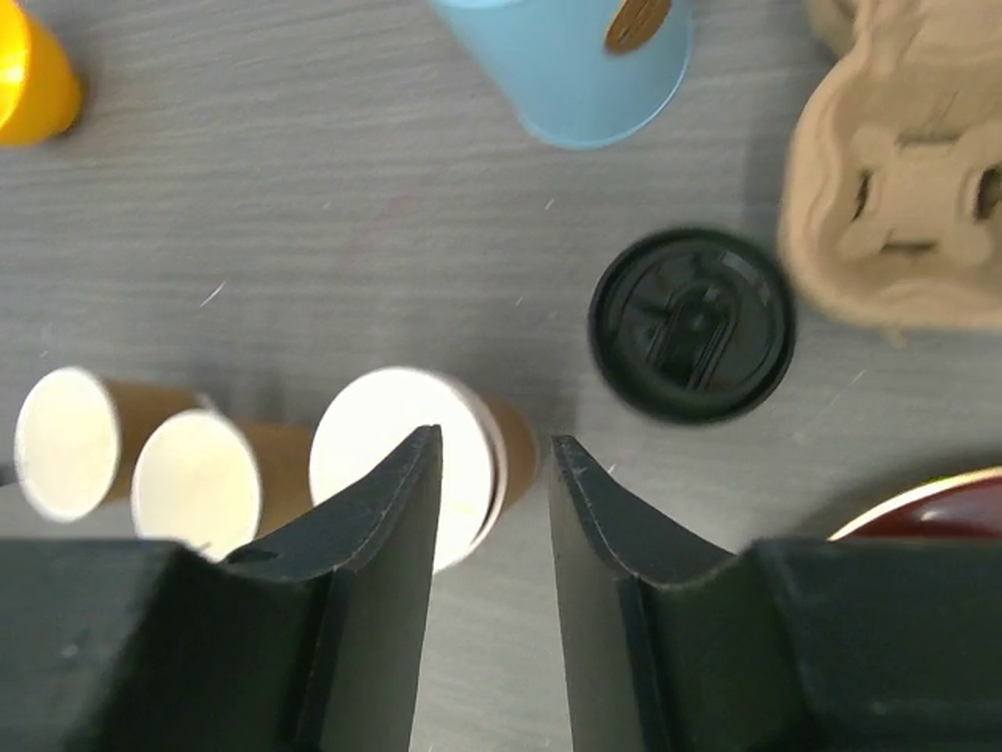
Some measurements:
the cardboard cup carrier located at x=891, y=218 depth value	26.1 centimetres
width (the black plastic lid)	8.5 centimetres
